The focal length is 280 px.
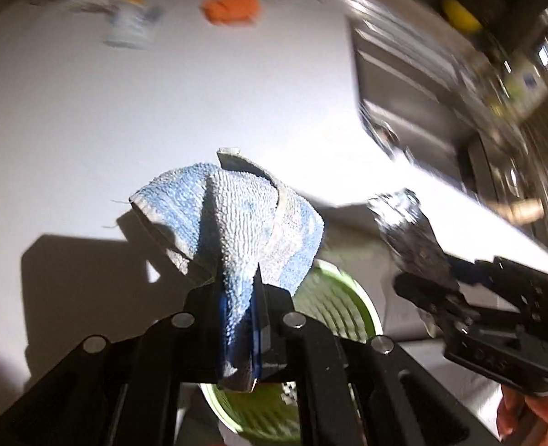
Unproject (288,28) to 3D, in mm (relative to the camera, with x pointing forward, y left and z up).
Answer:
(358, -32, 296)

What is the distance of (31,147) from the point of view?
6.92 inches

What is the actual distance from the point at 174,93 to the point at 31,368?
0.274 meters

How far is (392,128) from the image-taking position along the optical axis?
0.645 m

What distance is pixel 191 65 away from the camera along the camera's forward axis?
0.266 metres

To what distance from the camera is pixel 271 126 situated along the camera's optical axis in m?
0.262

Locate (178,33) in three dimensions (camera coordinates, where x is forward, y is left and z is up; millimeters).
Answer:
(284, 115, 241)

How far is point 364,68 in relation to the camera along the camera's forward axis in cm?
56.5

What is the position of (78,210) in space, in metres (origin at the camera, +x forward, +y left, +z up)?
(0.175, 0.146, 0.007)

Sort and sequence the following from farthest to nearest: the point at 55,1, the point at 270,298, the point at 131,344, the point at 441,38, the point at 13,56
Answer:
the point at 441,38 > the point at 55,1 > the point at 13,56 > the point at 270,298 > the point at 131,344

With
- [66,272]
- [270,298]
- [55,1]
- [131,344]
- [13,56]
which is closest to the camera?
[131,344]

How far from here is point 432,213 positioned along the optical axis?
0.292m

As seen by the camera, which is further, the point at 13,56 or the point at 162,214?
the point at 13,56

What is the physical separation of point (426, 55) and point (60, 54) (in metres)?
0.734

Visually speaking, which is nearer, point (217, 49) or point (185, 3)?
point (217, 49)

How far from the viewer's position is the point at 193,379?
64 millimetres

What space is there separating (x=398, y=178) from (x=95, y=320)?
31.5 cm

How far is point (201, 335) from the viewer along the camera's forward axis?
0.238ft

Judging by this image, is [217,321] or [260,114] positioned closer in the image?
[217,321]

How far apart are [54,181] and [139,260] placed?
102mm

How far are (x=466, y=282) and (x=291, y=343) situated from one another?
17.9cm

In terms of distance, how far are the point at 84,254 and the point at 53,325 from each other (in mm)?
59

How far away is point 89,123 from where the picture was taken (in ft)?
0.666
